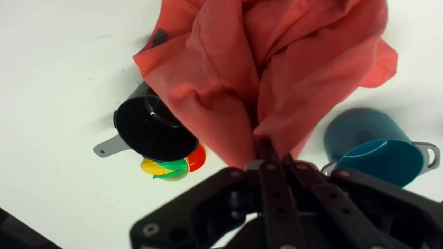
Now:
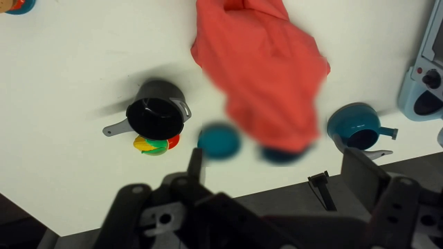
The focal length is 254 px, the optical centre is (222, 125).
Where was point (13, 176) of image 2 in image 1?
[28, 204]
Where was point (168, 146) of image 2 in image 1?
[189, 168]
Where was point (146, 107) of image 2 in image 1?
[151, 111]
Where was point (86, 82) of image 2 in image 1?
[73, 85]
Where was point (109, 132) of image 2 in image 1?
[102, 152]
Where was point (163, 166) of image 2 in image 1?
hidden
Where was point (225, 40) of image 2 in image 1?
out of view
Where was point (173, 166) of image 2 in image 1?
hidden
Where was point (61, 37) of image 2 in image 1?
[27, 24]
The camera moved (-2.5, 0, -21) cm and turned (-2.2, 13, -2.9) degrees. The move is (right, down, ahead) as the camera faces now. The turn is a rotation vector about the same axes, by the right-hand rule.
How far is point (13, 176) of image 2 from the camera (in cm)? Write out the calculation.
Match in image 1: (28, 204)
Lens distortion: small
Without the rotation = (28, 204) rotated by (2.2, -13, 2.9) degrees = (-86, 198)
Disparity in x = -86 - 13 = -99 px
Pixels from centre = -86 - 222 = -308 px
Depth = (focal length * move right - pixels from centre * move ahead) / disparity = (254 * (-2.5) - (-308) * (-21)) / (-99) = (-635 - 6468) / (-99) = -7103 / (-99) = 71.7 cm
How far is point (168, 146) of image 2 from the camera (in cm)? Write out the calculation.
Match in image 1: (189, 168)
Lens distortion: small
Without the rotation = (189, 168) rotated by (2.2, -13, 2.9) degrees = (126, 157)
Disparity in x = 126 - 168 = -42 px
Pixels from centre = 126 - 222 = -96 px
Depth = (focal length * move right - pixels from centre * move ahead) / disparity = (254 * (-2.5) - (-96) * (-21)) / (-42) = (-635 - 2016) / (-42) = -2651 / (-42) = 63.1 cm
